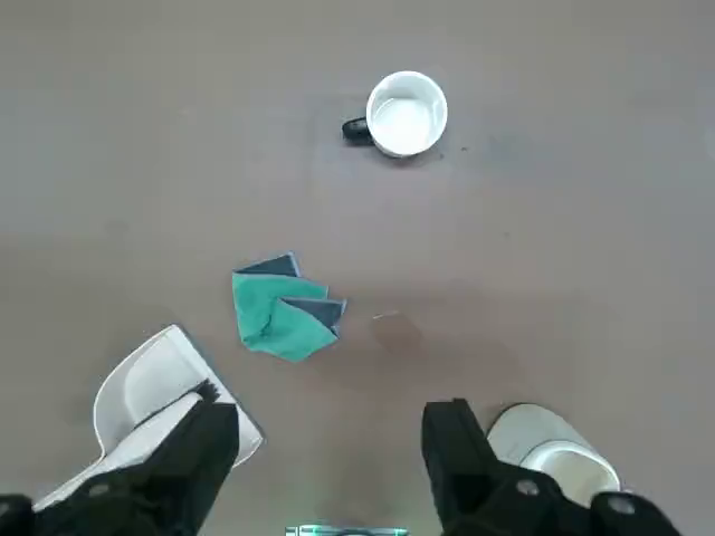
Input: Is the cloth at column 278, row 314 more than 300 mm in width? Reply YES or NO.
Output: NO
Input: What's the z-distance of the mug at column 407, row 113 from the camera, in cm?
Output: 57.8 cm
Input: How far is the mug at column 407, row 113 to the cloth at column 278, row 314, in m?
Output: 0.330 m
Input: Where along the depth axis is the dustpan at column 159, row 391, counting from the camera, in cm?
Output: 65.2 cm
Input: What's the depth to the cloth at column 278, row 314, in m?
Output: 0.620 m
